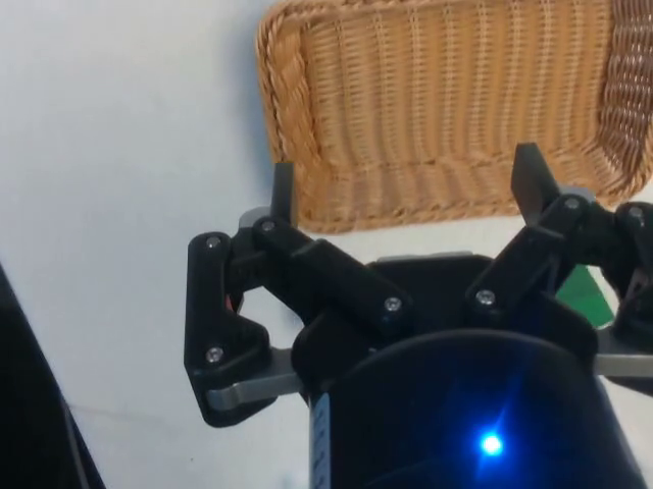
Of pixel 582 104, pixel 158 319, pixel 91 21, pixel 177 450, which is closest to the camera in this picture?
pixel 91 21

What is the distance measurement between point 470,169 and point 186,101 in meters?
0.25

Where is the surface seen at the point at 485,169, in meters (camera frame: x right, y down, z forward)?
(0.135, -0.074, 0.537)

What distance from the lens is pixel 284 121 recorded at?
1.509 ft

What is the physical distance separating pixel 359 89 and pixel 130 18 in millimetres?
180

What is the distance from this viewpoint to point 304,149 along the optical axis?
0.51 meters

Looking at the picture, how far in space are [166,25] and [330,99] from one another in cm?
13.4

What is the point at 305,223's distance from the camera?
513 millimetres

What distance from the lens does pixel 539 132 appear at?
1.728 feet

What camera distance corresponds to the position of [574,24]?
0.47 m

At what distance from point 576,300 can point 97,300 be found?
1.552ft

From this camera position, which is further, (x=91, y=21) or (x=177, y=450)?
(x=177, y=450)

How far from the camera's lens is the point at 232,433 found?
0.77 m

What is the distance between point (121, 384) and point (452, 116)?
0.47m

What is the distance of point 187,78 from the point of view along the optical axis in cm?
49.7

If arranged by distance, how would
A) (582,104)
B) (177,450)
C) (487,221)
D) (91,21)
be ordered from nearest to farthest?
(91,21) → (582,104) → (487,221) → (177,450)

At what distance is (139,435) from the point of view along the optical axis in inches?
30.13

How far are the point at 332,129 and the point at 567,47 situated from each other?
19.3 cm

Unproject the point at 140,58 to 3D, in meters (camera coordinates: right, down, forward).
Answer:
(-0.146, -0.153, 0.486)

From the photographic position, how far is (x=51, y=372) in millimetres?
710

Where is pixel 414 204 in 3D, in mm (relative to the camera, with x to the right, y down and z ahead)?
(72, -43, 518)

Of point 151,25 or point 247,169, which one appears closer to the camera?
point 151,25
